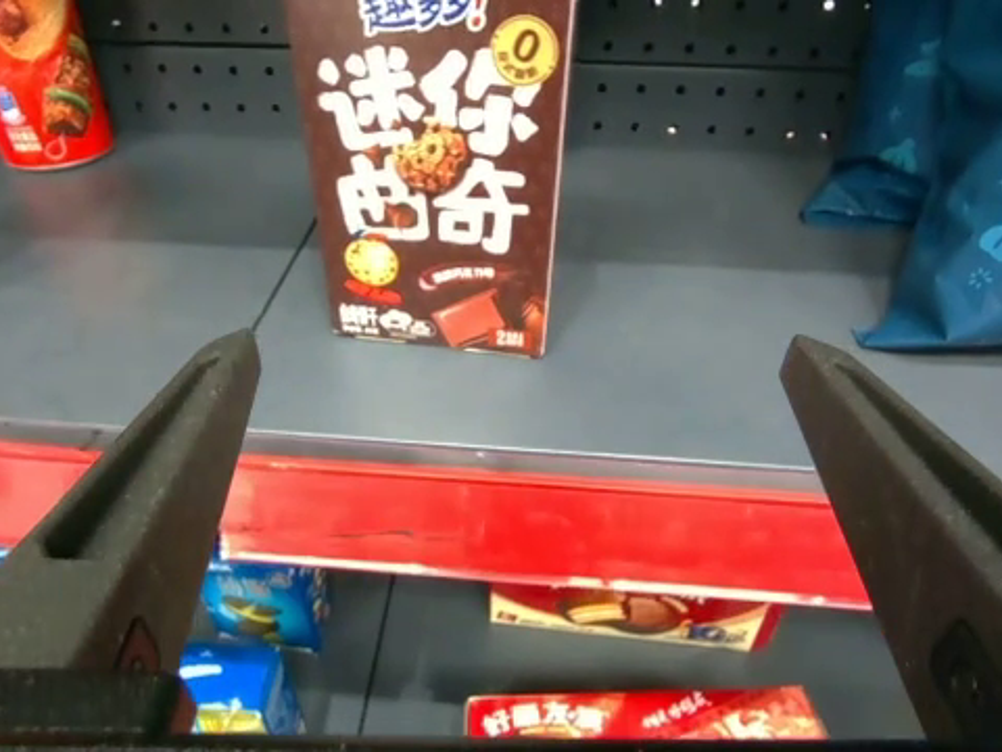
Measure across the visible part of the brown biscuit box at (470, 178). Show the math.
True span ≈ 9.3 cm
Endpoints: (314, 178), (558, 178)
Apparent span = 558 − 314 = 244 px
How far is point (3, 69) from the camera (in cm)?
39.8
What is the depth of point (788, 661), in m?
0.636
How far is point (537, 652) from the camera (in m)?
0.648
